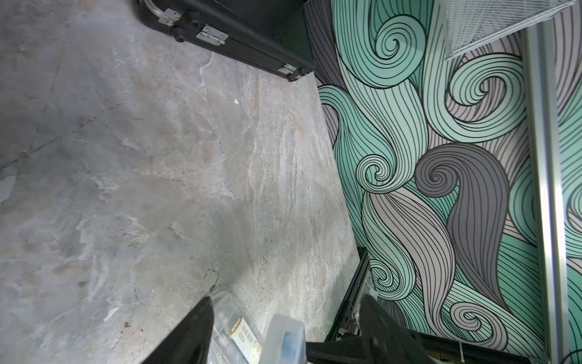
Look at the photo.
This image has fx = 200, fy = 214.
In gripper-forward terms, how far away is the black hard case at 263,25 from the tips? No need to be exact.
To be level with the black hard case at 263,25, the gripper must still advance 30 cm.
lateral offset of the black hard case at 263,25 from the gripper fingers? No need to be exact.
The horizontal offset in the image from the tool tip to the black hard case at 263,25 is 3 cm left.
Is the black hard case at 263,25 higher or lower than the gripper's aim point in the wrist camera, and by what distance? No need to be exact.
On the wrist cam picture, the black hard case at 263,25 is away from where the fingers aim, vertically, by 15 cm up.
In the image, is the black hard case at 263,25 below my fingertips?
No.
